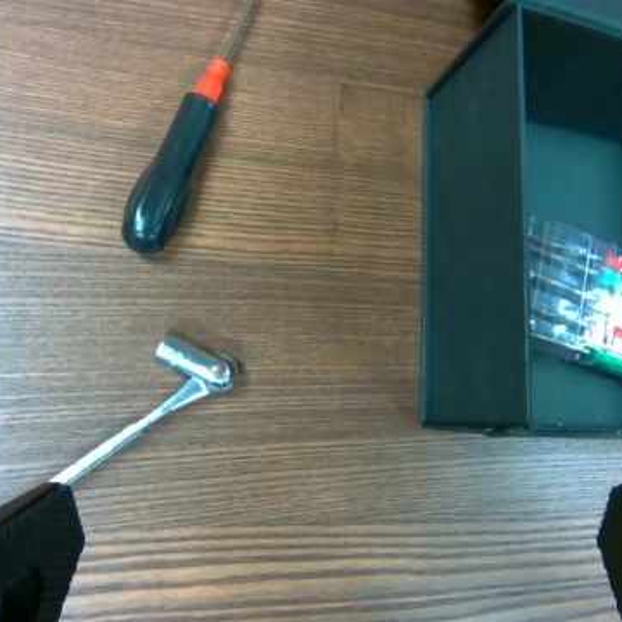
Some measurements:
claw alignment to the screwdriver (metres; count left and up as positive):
+0.076, +0.014
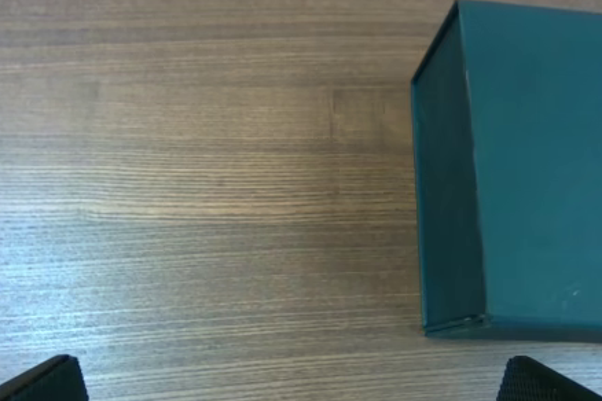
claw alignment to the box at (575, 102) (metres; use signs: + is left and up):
-0.149, +0.025
